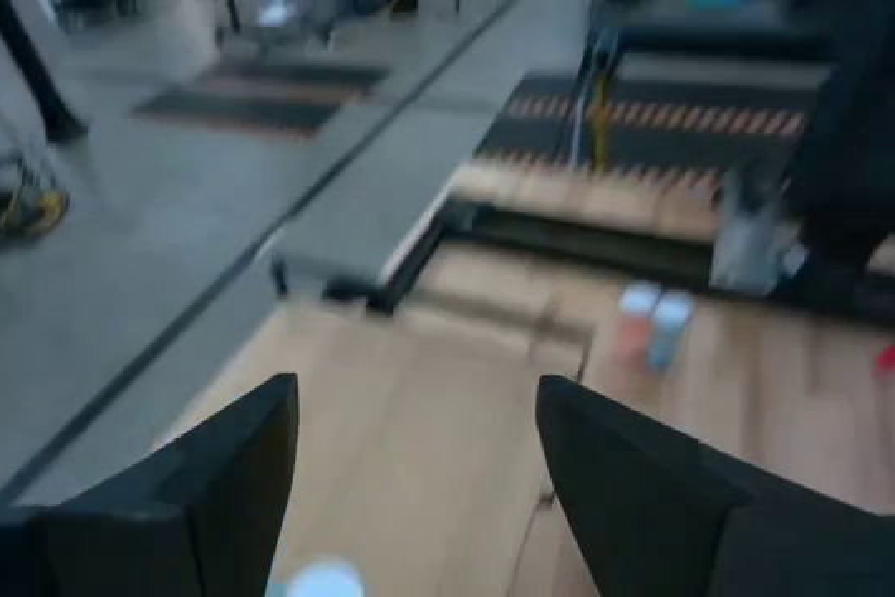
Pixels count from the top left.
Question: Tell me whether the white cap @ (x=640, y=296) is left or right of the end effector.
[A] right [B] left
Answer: [A] right

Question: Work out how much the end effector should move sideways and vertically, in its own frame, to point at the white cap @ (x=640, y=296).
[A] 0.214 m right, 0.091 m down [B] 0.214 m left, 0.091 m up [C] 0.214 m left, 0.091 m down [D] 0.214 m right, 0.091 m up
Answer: [A] 0.214 m right, 0.091 m down

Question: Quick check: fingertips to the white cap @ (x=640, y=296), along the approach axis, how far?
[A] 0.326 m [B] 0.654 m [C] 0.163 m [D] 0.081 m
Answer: [A] 0.326 m

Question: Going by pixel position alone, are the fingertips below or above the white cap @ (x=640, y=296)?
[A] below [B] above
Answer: [A] below

